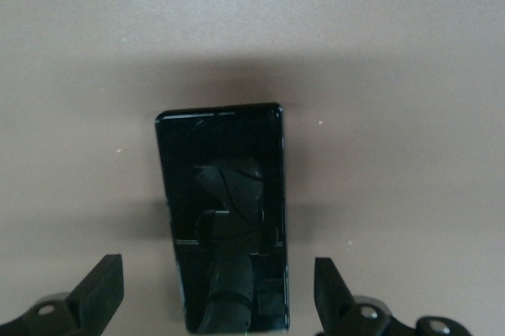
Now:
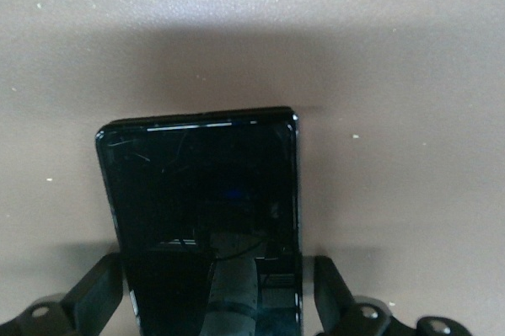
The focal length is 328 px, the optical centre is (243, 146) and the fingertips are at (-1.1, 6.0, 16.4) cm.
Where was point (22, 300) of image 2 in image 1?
[88, 255]
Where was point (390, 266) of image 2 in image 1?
[347, 217]
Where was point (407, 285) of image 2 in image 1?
[360, 230]
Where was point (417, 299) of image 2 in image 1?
[368, 239]
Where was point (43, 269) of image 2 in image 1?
[108, 221]
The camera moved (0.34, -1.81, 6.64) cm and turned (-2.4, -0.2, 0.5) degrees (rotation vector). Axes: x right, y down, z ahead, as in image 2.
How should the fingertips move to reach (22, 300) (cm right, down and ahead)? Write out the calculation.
Same point in image 1: (88, 255)
Lens distortion: small
With the camera's turn undone = (88, 255) rotated by (2.4, 0.2, -0.5) degrees = (92, 241)
Disparity in x = 92 - 22 = 70 px
Pixels from centre = 92 - 243 = -151 px
Depth = (focal length × move right - pixels from centre × move ahead) / disparity = (328 × 0.34 - (-151) × 6.64) / 70 = (111.52 - (-1002.64)) / 70 = 1114.16 / 70 = 15.9 cm
Right of the camera ≈ -10.9 cm
Down from the camera ≈ 7.6 cm
Offset = (right, down, depth) - fingertips = (-10.9, 7.6, 15.9) - (-1.1, 6.0, 16.4) = (-9.8, 1.6, -0.5) cm
Would closing now pinch that exact spot? no
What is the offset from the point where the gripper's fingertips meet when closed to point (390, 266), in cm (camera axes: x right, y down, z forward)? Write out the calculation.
Same point in image 1: (347, 217)
Lens distortion: small
With the camera's turn undone = (347, 217) rotated by (2.4, 0.2, -0.5) degrees = (348, 202)
Disparity in y = 202 - 266 = -64 px
Pixels from centre = 202 - 146 = 56 px
Depth = (focal length × move down - pixels from centre × move ahead) / disparity = (328 × (-1.81) - 56 × 6.64) / (-64) = (-593.68 - 371.84) / (-64) = -965.52 / (-64) = 15.1 cm
Right of the camera ≈ 6.9 cm
Down from the camera ≈ 5.6 cm
Offset = (right, down, depth) - fingertips = (6.9, 5.6, 15.1) - (-1.1, 6.0, 16.4) = (8.0, -0.4, -1.3) cm
Would closing now pinch that exact spot? no
